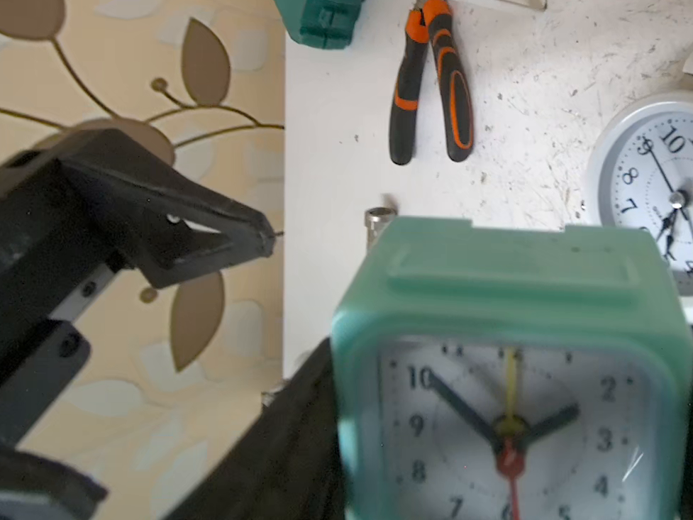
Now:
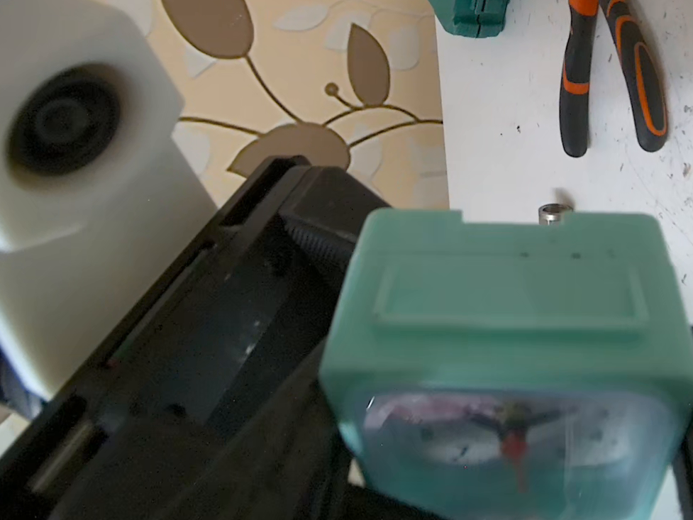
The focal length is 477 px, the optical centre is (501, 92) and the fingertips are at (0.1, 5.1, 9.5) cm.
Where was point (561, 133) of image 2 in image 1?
[389, 143]
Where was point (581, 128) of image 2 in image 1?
[408, 140]
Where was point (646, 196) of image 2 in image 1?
[453, 200]
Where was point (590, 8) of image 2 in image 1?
[422, 36]
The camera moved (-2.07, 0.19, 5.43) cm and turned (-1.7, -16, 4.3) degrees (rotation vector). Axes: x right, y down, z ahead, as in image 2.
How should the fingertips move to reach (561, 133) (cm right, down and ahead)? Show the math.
In image 1: (389, 143)
Lens distortion: small
With the camera's turn undone = (389, 143) rotated by (1.7, 16, -4.3) degrees = (528, 131)
Shift in x = 528 - 561 = -33 px
Pixels from centre = 528 - 501 = 27 px
Depth = (focal length * move right - pixels from centre * move ahead) / shift = (477 * (-2.07) - 27 * 5.43) / (-33) = (-987.39 - 146.61) / (-33) = -1134 / (-33) = 34.4 cm
Right of the camera ≈ 4.3 cm
Down from the camera ≈ 2.7 cm
From the fingertips = (right, down, depth) - fingertips = (4.3, 2.7, 34.4) - (0.1, 5.1, 9.5) = (4.2, -2.4, 24.9) cm
Would the fingertips close on that exact spot? no
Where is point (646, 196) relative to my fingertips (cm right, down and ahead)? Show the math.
In image 1: (453, 200)
Lens distortion: small
With the camera's turn undone = (453, 200) rotated by (1.7, 16, -4.3) degrees = (595, 185)
Shift in x = 595 - 646 = -51 px
Pixels from centre = 595 - 501 = 94 px
Depth = (focal length * move right - pixels from centre * move ahead) / shift = (477 * (-2.07) - 94 * 5.43) / (-51) = (-987.39 - 510.42) / (-51) = -1497.81 / (-51) = 29.4 cm
Right of the camera ≈ 8.9 cm
Down from the camera ≈ 6.0 cm
From the fingertips = (right, down, depth) - fingertips = (8.9, 6.0, 29.4) - (0.1, 5.1, 9.5) = (8.8, 0.9, 19.9) cm
Would the fingertips close on that exact spot? no
